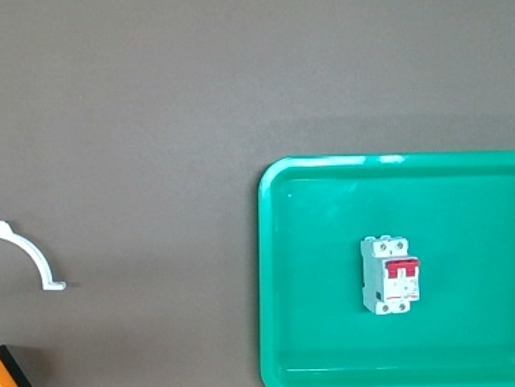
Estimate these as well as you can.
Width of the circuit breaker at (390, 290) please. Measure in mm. I'd estimate 57 millimeters.
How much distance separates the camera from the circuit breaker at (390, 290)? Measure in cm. It's roughly 52.4 centimeters from the lens.
